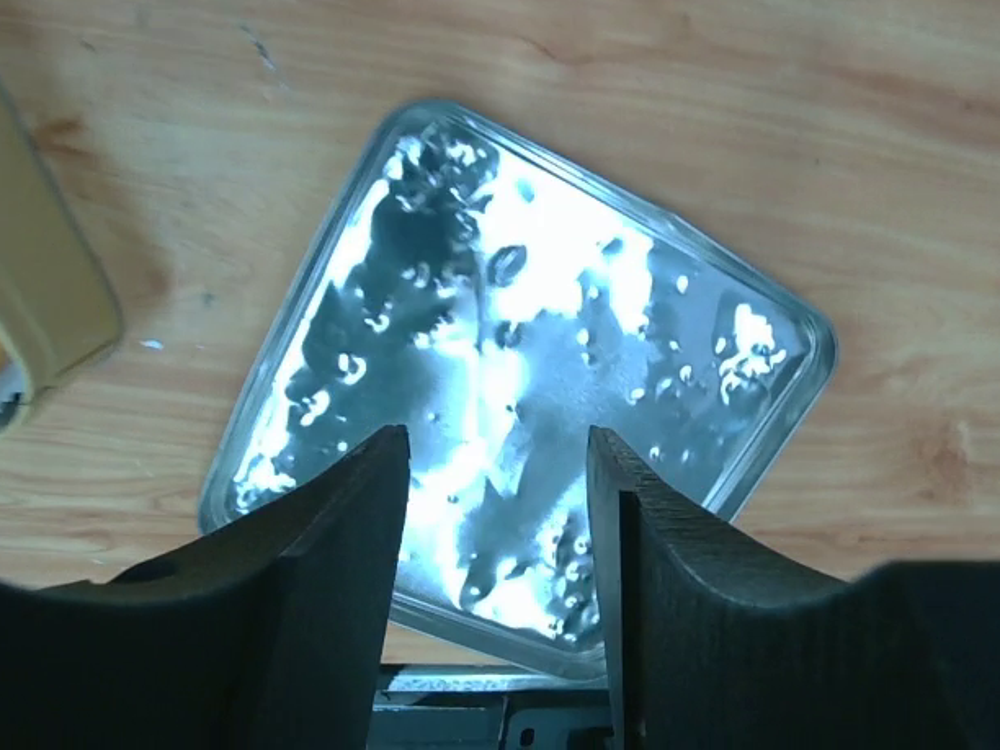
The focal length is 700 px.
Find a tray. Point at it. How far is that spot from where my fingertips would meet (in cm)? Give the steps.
Where the fingertips would meet: at (496, 446), depth ≈ 14.9 cm
Tray: at (513, 309), depth ≈ 25.3 cm
Ahead = object depth - fingertip depth = 25.3 - 14.9 = 10.4 cm
Right of the fingertips ≈ 0.2 cm
Down from the fingertips ≈ -3.5 cm
Distance = √(ahead² + right² + down²) = √(10.4² + 0.2² + (-3.5)²) = 11.0 cm
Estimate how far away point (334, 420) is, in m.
0.257
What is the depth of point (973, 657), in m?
0.031
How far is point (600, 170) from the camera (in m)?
0.241
